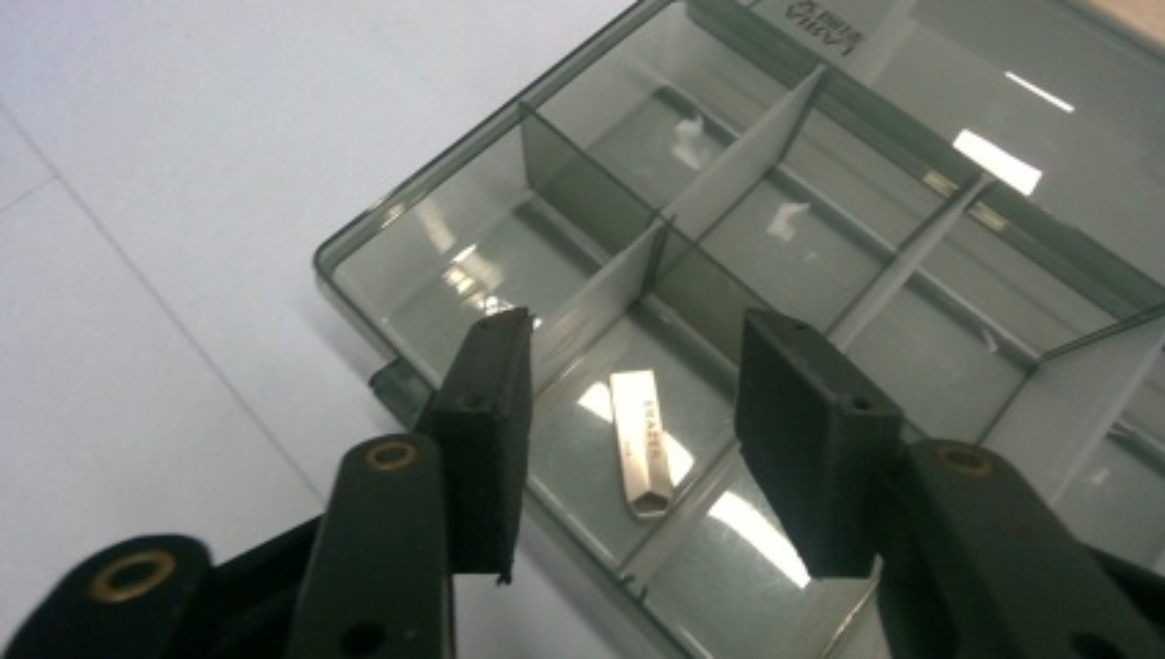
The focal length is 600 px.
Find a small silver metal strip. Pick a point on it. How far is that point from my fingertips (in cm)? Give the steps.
Where the fingertips would meet: at (628, 363), depth ≈ 11.2 cm
Small silver metal strip: at (641, 446), depth ≈ 15.4 cm
Ahead = object depth - fingertip depth = 15.4 - 11.2 = 4.2 cm
Right of the fingertips ≈ 0.7 cm
Down from the fingertips ≈ 2.4 cm
Straight-line distance = √(ahead² + right² + down²) = √(4.2² + 0.7² + 2.4²) = 4.9 cm
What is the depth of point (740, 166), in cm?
15.9
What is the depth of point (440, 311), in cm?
17.1
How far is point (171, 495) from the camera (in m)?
0.154
